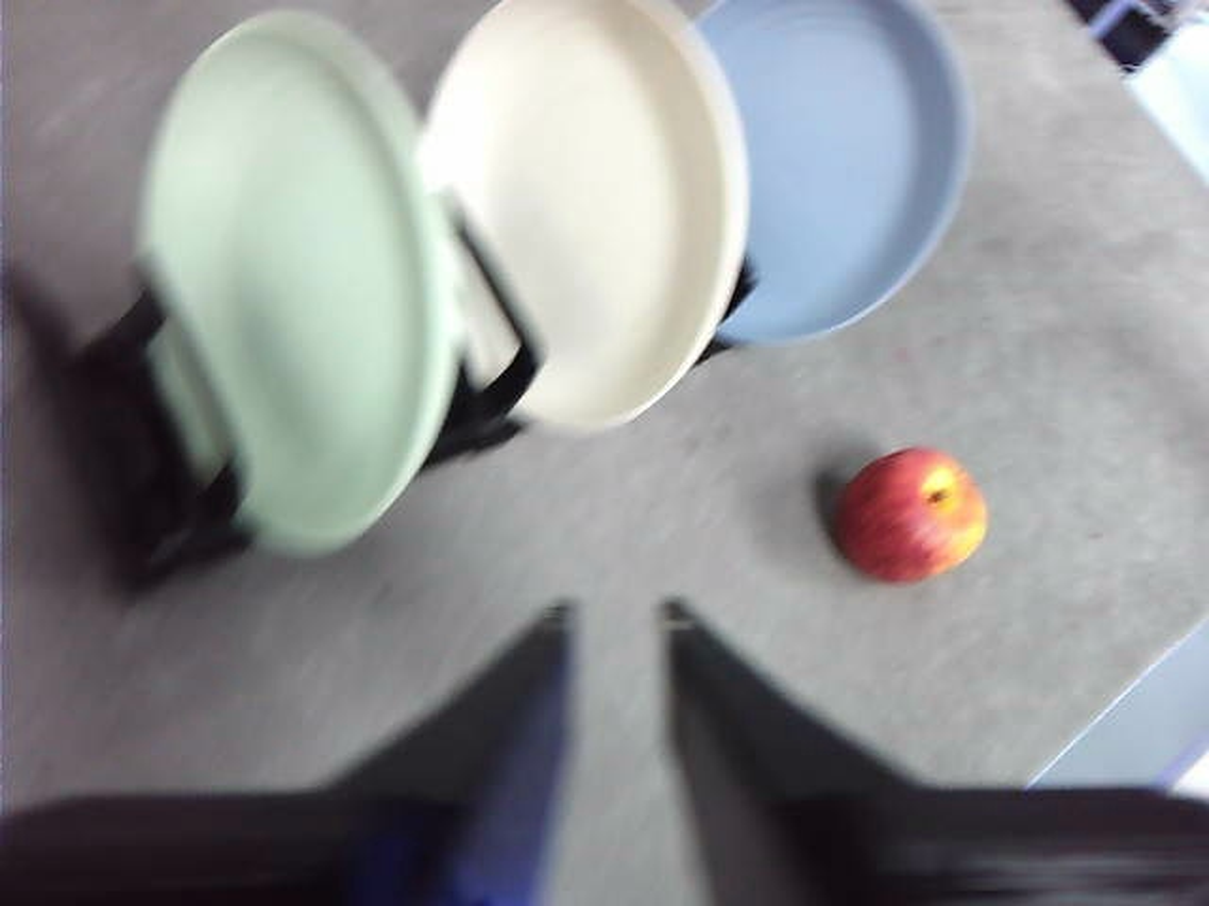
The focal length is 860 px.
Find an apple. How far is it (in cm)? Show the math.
Pixel: (913, 514)
Edges: (837, 552), (975, 483)
Span in the image = sqrt((975 - 837)^2 + (552 - 483)^2) = 154 px
Physical span ≈ 8.5 cm
Distance = focal length * physical span / span in the image = 860 * 8.5 / 154 = 47.5 cm
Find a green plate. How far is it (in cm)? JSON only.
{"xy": [303, 284], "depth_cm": 34.8}
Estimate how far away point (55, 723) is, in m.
0.348
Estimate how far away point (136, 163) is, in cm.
46.4
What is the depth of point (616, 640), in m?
0.432
